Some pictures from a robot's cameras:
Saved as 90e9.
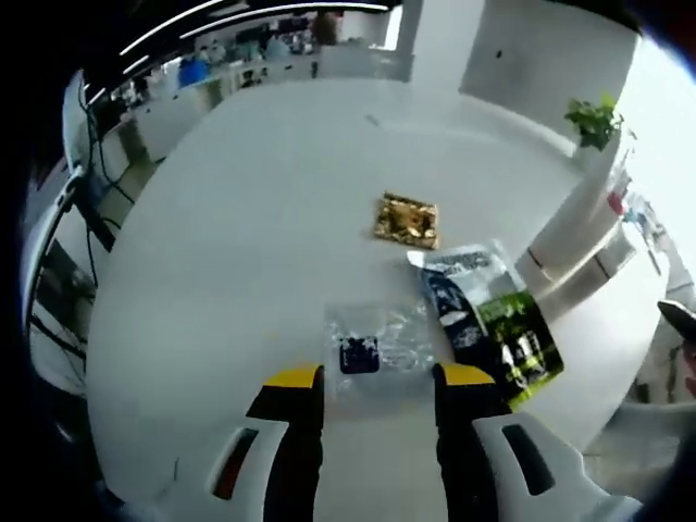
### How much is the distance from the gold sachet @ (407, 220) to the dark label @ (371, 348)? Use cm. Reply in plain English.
The distance is about 14.2cm.

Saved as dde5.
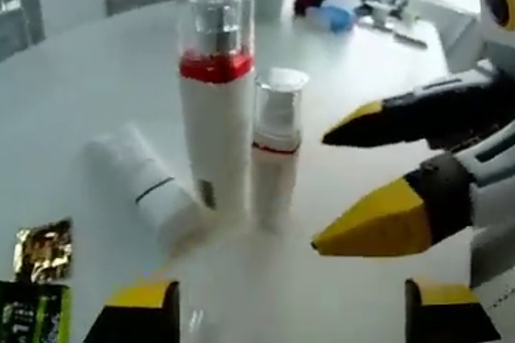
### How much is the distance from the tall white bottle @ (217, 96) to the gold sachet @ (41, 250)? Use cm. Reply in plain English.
They're about 19.7cm apart.

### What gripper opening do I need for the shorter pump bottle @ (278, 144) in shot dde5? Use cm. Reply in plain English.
Best guess: 2.7cm.

